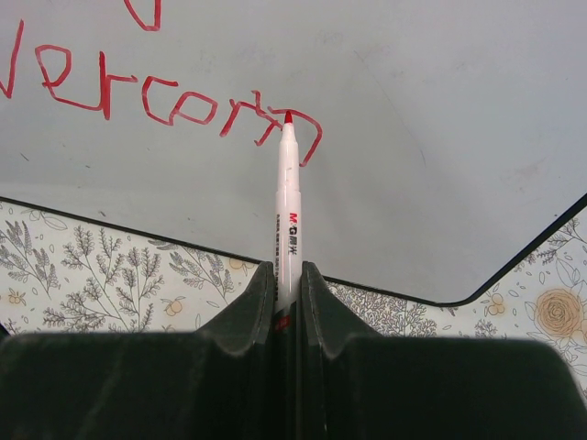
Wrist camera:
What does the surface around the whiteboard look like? It is a pale surface with a printed pattern of leaves and flowers.
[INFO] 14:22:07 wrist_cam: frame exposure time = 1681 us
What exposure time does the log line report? 1681 us
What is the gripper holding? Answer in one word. Marker
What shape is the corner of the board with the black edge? The corner is rounded.
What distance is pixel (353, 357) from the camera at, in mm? 31
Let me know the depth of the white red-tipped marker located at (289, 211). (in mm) 128
